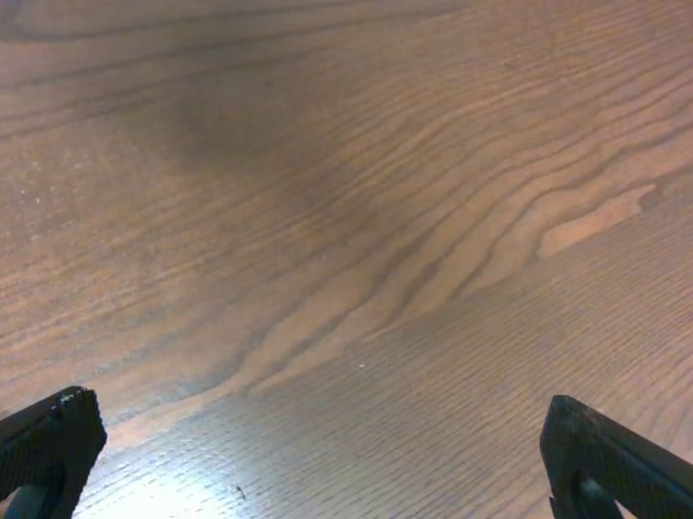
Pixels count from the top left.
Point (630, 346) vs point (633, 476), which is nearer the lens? Point (633, 476)
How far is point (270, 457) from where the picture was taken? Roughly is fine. 29 centimetres
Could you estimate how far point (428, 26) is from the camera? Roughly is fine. 34 centimetres
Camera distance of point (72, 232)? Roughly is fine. 26 centimetres
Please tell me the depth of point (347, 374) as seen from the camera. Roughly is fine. 30 centimetres
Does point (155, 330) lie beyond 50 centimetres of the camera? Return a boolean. False
